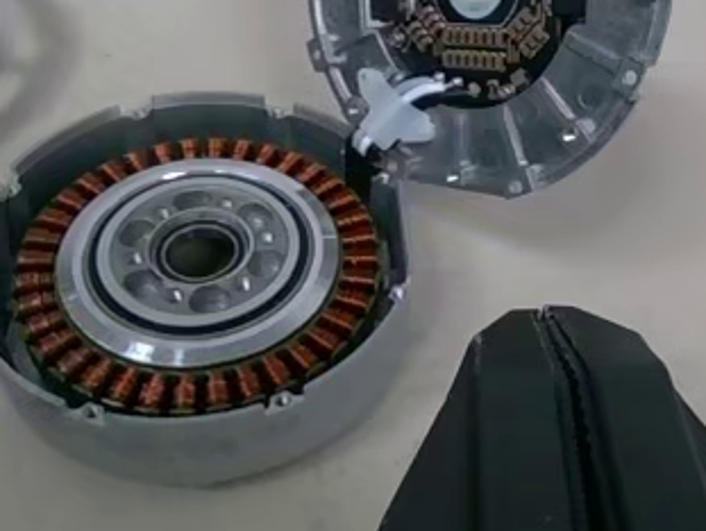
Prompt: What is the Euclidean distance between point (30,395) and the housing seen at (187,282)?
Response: 38 millimeters

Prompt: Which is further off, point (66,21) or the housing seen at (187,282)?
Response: point (66,21)

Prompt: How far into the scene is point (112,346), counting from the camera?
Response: 184 millimeters

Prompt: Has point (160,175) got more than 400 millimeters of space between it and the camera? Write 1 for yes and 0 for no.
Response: 0

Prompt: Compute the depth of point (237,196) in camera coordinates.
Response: 207 millimeters

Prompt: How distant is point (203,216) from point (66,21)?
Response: 114 millimeters

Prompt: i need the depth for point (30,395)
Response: 174 millimeters

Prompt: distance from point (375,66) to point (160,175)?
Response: 56 millimeters

